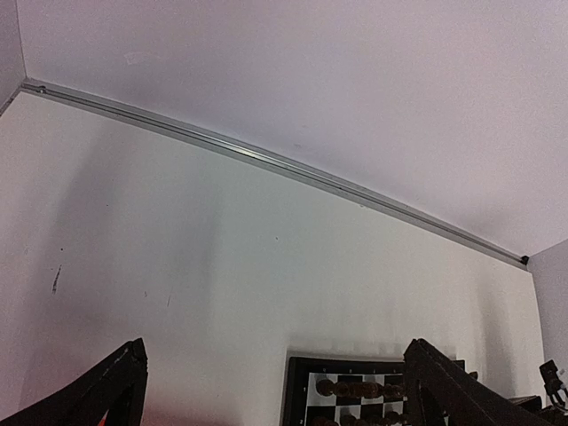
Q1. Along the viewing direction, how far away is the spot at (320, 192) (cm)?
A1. Approximately 38.0 centimetres

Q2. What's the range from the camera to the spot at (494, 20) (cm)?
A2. Approximately 19.8 centimetres

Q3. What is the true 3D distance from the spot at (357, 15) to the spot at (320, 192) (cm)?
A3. Approximately 21.7 centimetres

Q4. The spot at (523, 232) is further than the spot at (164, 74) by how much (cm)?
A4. Approximately 23.5 centimetres

